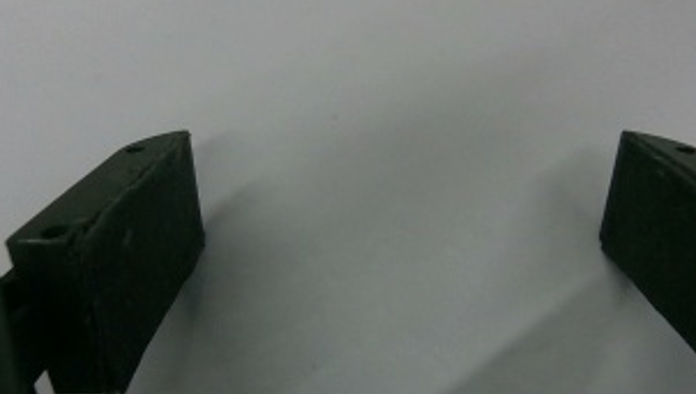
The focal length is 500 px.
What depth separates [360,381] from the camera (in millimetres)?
93

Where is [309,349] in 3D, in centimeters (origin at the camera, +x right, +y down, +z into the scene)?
(-0.7, 2.8, 9.5)

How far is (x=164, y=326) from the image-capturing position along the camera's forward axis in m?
0.10

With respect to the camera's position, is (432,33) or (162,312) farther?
(432,33)

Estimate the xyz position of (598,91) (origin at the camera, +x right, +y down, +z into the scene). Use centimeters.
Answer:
(5.9, -2.5, 11.4)

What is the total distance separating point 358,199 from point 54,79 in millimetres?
78

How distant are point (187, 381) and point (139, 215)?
0.129 feet

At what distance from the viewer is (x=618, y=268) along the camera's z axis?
0.10m

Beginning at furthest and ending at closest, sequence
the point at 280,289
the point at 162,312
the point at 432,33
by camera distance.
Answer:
the point at 432,33, the point at 280,289, the point at 162,312

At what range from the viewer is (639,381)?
91 mm

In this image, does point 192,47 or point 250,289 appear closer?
point 250,289

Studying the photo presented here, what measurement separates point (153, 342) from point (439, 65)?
0.09m

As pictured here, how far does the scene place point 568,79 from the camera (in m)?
0.12

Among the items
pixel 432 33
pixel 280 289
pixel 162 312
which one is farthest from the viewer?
pixel 432 33

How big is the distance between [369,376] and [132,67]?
0.290 feet

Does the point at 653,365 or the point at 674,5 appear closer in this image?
the point at 653,365

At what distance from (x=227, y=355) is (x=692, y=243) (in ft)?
0.26

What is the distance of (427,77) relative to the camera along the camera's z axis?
0.383ft

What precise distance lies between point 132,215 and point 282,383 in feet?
0.14

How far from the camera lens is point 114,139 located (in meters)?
0.11

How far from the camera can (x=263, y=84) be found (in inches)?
4.61

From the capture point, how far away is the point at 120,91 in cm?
11.8

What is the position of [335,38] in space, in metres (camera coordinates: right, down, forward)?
(-0.003, -0.039, 0.122)
